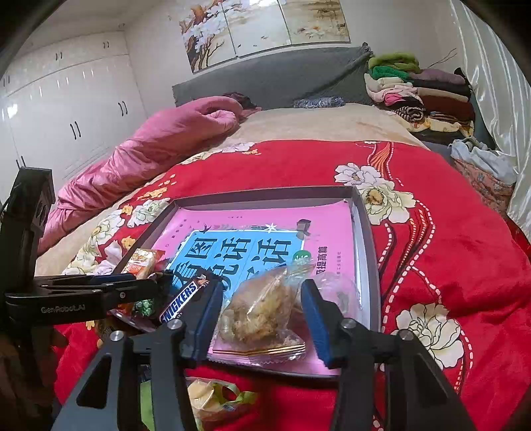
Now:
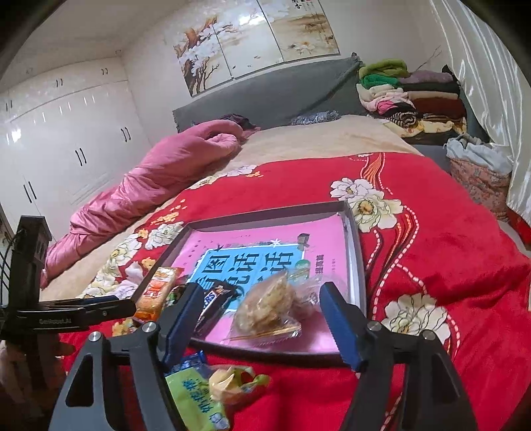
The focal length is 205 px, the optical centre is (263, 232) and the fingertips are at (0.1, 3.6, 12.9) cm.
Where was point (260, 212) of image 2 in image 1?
[256, 191]
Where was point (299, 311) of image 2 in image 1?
[299, 319]
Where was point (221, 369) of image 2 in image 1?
[199, 381]
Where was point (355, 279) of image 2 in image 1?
[363, 280]
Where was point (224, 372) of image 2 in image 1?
[203, 385]
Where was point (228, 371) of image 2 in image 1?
[208, 385]
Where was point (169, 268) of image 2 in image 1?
[148, 250]
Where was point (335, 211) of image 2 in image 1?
[341, 197]
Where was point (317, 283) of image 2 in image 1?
[324, 285]
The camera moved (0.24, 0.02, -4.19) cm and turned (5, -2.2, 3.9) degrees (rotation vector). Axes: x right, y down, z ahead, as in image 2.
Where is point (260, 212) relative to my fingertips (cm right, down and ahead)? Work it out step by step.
Same point in image 1: (256, 191)
Lens distortion: small
Without the rotation = (256, 191) rotated by (-5, 2.2, -3.9) degrees = (262, 210)
Shift in x = 262 - 260 = 2 px, too small to triangulate
Estimated depth: about 34.2 cm
Right of the camera = (x - centre x) * depth / focal length = (260 - 263) * 34.2 / 205 = -0.5 cm
Down from the camera = (y - centre y) * depth / focal length = (212 - 232) * 34.2 / 205 = -3.3 cm
Offset = (right, down, depth) - fingertips = (-0.5, -3.3, 34.2) - (0.1, 3.6, 12.9) = (-0.6, -6.9, 21.3) cm
Would the fingertips close on that exact spot? no
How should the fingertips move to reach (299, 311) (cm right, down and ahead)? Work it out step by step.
Same point in image 1: (299, 319)
Lens distortion: small
Without the rotation = (299, 319) rotated by (-5, 2.2, -3.9) degrees = (316, 339)
Shift in y = 339 - 311 = 28 px
Pixels from centre = 339 - 232 = 107 px
Depth = (focal length * move down - pixels from centre * move ahead) / shift = (205 * 0.02 - 107 * (-4.19)) / 28 = (4.1 - (-448.33)) / 28 = 452.43 / 28 = 16.2 cm
Right of the camera: about 3.0 cm
Down from the camera: about 6.7 cm
Offset = (right, down, depth) - fingertips = (3.0, 6.7, 16.2) - (0.1, 3.6, 12.9) = (2.9, 3.1, 3.3) cm
Would the fingertips close on that exact spot? no
